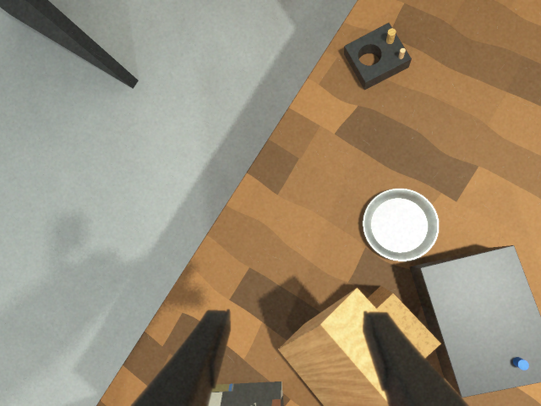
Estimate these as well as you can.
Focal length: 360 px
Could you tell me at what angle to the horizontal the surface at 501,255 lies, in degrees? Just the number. 0
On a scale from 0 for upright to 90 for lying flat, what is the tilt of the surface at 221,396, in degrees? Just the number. 46
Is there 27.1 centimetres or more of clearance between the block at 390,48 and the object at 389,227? no
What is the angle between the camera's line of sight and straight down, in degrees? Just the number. 15
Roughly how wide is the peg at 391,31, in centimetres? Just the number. 1.0
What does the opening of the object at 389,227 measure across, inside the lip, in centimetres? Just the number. 8.7
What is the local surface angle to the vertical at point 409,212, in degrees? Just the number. 90
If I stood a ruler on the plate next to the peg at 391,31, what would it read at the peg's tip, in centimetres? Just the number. 1.8
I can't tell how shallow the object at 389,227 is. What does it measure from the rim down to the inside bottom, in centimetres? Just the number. 1.0
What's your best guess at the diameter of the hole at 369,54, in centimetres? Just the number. 3.1
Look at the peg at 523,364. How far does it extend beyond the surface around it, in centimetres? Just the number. 1.1
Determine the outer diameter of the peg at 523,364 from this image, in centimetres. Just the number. 0.9
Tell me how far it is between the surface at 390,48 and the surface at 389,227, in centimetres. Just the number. 23.6
